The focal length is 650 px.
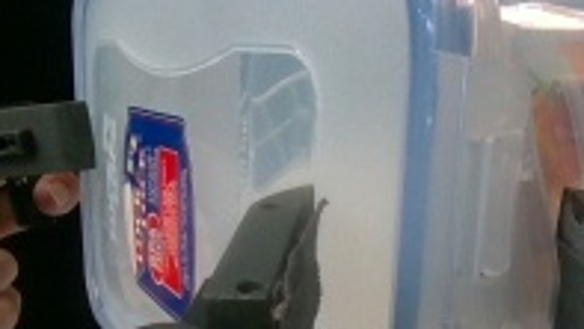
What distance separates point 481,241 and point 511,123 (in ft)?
0.055

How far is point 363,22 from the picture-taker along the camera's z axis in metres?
0.092

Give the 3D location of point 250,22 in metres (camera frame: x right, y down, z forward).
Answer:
(-0.008, -0.029, 0.138)

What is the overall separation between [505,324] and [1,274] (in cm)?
26.5

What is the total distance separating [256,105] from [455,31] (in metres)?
0.066

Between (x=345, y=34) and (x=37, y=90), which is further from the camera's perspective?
(x=37, y=90)

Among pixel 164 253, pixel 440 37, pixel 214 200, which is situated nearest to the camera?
pixel 440 37

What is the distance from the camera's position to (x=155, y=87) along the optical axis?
20.2cm

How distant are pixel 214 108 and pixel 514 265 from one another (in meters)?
0.097

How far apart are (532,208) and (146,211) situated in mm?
151

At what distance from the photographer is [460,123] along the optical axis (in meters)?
0.081

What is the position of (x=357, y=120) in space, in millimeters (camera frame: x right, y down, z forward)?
(10, -6, 93)

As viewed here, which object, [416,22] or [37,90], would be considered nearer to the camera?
[416,22]

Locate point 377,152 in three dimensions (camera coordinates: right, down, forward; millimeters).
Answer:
(12, -2, 90)

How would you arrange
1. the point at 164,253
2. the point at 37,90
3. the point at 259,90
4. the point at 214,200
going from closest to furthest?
the point at 259,90, the point at 214,200, the point at 164,253, the point at 37,90

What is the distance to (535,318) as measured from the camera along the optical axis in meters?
0.100

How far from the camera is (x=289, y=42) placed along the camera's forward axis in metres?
0.117

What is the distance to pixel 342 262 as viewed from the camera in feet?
0.326

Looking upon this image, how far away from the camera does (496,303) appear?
0.295ft

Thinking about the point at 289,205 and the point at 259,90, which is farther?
the point at 259,90

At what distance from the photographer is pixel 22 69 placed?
3.635 feet

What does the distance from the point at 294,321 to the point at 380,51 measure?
3.8 centimetres

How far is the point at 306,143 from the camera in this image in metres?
0.112
